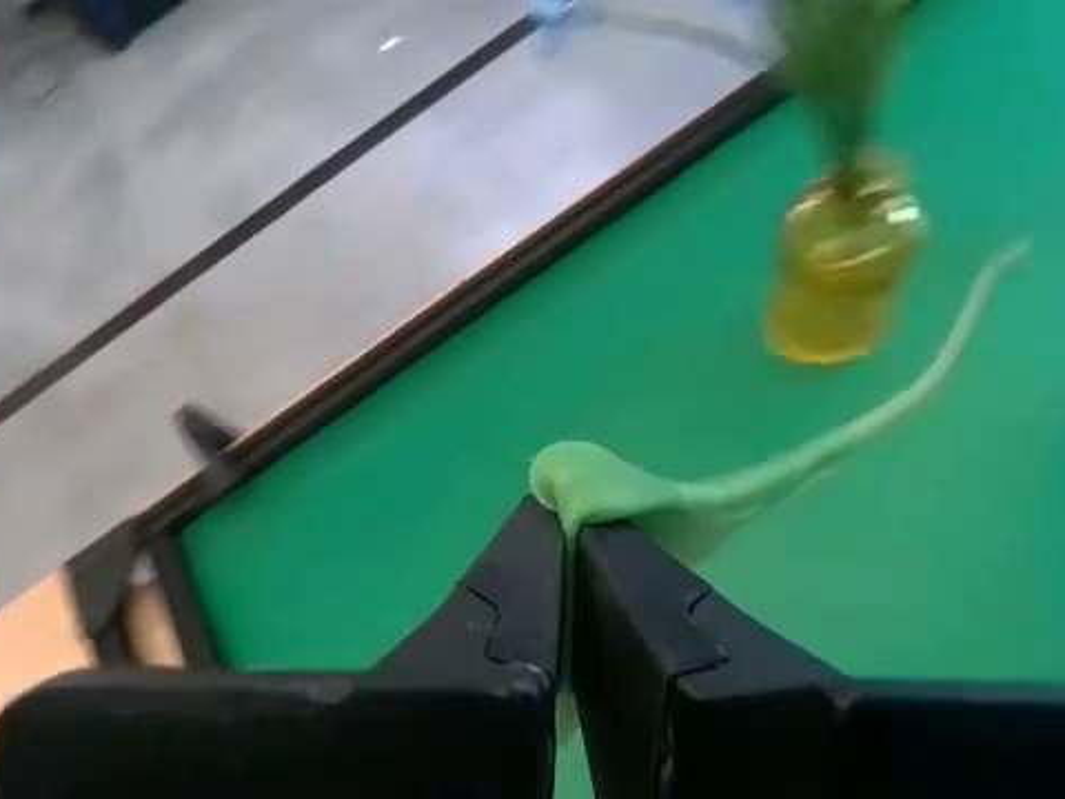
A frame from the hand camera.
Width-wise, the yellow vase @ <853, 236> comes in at 6.2 centimeters.
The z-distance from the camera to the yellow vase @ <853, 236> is 33.1 centimeters.
